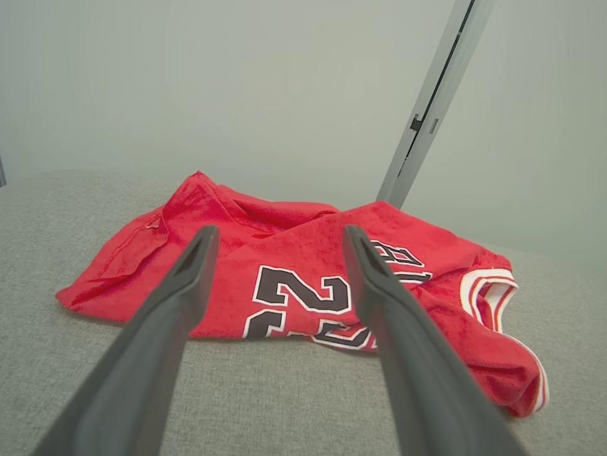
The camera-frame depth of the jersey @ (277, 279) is 273 millimetres.
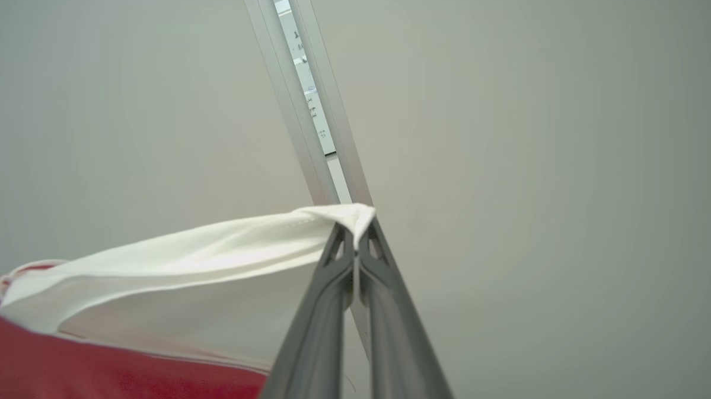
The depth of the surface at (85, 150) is 472 millimetres.
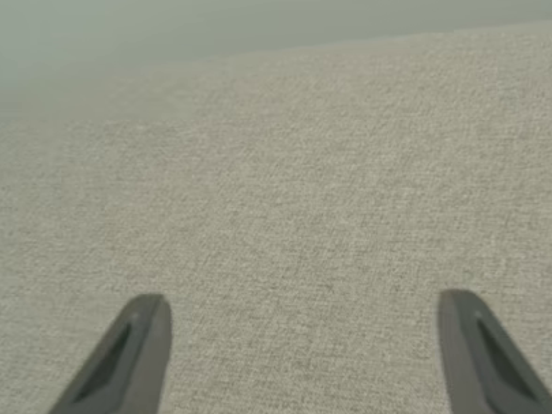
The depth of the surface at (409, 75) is 367 millimetres.
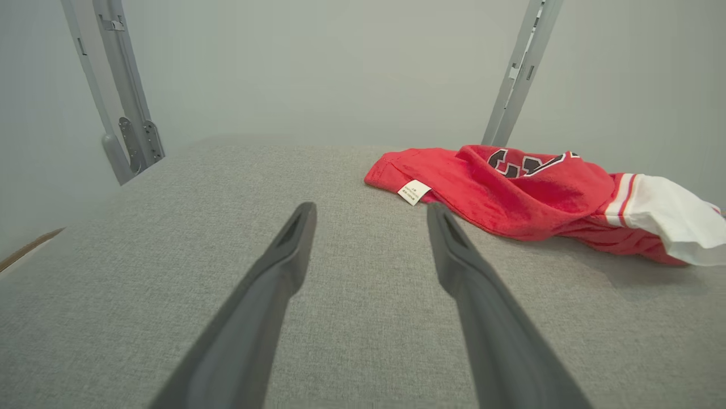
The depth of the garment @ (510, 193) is 291 millimetres.
